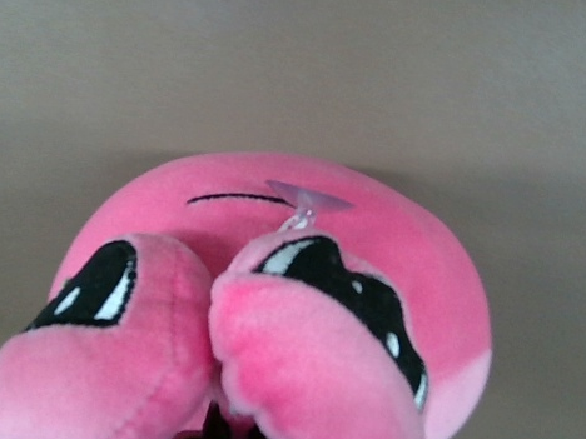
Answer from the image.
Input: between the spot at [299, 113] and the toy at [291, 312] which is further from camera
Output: the spot at [299, 113]
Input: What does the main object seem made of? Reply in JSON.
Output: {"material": "soft plush fabric"}
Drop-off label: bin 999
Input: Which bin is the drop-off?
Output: Bin 999
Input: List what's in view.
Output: A pink plush toy with a clear suction cup attached, against a plain brownish-grey surface.
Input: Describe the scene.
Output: A pink plush toy with two bulging, black-and-white embroidered eyes fills the lower part of the view. A clear suction cup is attached to it, next to a thin black stitched line. The background is a plain brownish-grey surface.
